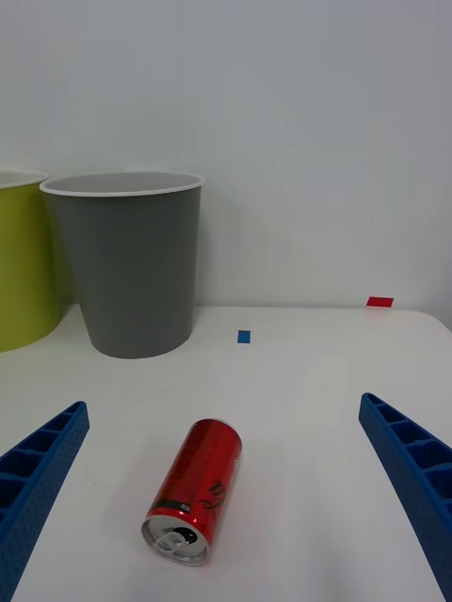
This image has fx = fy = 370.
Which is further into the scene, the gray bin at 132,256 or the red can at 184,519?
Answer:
Of the gray bin at 132,256 and the red can at 184,519, the one with the larger depth is the gray bin.
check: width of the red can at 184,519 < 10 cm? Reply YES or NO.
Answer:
YES
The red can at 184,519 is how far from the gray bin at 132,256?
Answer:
Going straight from the gray bin at 132,256 to the red can at 184,519 covers 28.4 cm.
